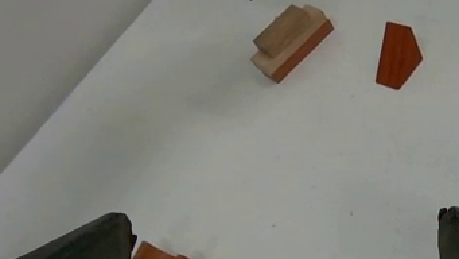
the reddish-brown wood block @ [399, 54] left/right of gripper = Right
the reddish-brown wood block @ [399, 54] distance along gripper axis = 30.0 cm
